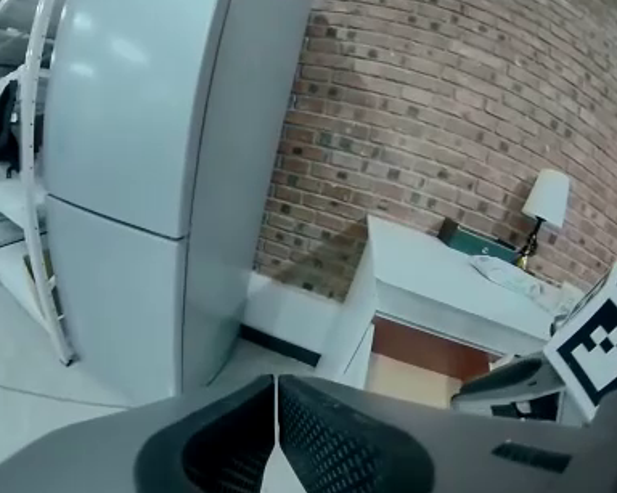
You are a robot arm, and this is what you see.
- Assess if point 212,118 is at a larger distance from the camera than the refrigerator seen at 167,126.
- yes
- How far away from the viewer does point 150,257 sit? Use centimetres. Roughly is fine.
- approximately 44 centimetres
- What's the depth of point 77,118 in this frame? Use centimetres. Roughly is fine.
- approximately 38 centimetres
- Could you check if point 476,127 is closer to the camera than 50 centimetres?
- no
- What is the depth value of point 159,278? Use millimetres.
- approximately 453 millimetres
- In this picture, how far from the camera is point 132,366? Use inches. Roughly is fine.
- approximately 23 inches
